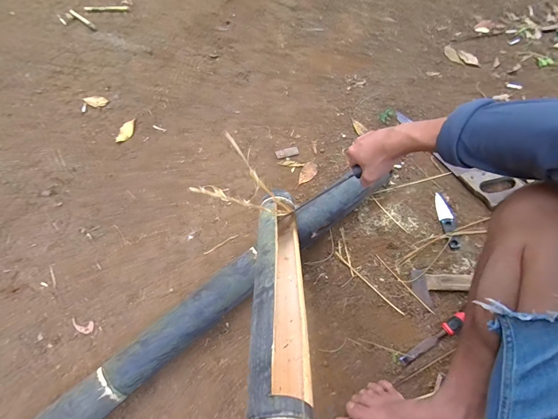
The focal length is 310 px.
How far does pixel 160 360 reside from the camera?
61.2cm

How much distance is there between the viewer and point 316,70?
105.6 centimetres

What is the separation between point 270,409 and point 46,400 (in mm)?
614

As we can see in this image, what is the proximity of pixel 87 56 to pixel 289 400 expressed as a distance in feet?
4.192

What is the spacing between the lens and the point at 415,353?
65.4 cm

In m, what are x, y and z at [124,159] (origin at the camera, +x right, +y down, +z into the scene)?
(-0.456, -0.148, 0.915)

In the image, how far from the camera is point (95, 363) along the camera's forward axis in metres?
0.685

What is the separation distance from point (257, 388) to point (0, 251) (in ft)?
2.703

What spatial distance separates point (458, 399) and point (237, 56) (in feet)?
3.679

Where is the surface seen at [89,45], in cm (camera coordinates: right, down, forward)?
(-69.1, -59.9, 113.1)

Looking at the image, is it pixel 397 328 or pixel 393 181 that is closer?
pixel 397 328

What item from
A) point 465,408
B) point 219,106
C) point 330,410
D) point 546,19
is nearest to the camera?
point 465,408

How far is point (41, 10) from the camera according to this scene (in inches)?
49.25

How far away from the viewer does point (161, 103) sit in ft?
3.273

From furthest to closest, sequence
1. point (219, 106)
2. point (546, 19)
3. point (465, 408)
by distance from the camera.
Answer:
point (546, 19), point (219, 106), point (465, 408)

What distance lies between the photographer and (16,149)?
3.069ft

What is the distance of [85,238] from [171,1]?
1.021 meters

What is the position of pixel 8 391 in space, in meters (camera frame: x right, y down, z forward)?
(-0.582, 0.392, 0.668)

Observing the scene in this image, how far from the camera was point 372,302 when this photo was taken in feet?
2.335

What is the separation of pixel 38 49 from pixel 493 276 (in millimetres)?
1522

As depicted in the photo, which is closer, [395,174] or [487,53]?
[395,174]

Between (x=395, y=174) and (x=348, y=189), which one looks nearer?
(x=348, y=189)

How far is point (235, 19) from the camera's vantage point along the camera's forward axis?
3.916ft
